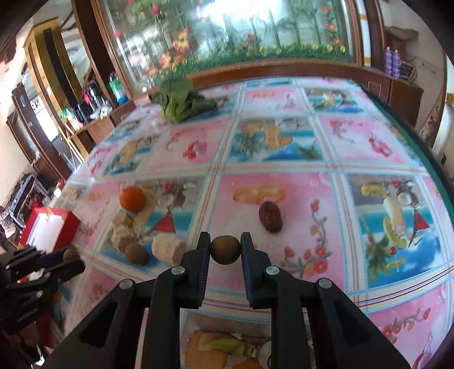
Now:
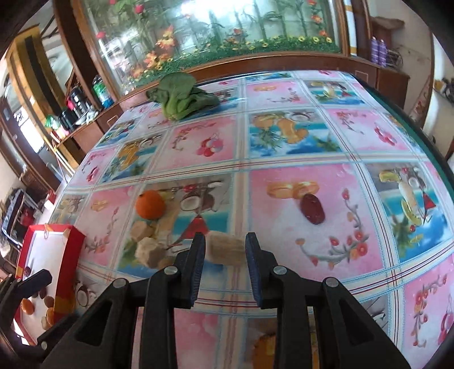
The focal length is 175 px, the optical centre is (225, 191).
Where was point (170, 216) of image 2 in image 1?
[147, 210]
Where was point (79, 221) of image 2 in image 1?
[77, 208]
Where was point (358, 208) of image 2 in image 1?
[327, 221]
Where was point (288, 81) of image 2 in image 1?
[289, 88]
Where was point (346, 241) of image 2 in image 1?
[303, 255]
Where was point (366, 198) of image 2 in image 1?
[339, 211]
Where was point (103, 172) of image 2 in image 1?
[105, 166]
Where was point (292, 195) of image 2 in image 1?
[256, 201]
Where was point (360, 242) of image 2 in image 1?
[320, 258]
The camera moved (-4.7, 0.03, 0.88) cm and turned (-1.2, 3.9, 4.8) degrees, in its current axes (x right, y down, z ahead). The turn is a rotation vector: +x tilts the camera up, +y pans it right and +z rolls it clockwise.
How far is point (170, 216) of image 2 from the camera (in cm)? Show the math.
Same point in image 1: (147, 210)
Lens distortion: too large to triangulate
Depth by eye: about 18.5 cm
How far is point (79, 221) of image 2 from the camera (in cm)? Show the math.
Same point in image 1: (77, 208)
Lens distortion: too large to triangulate
Depth by eye: about 22.8 cm
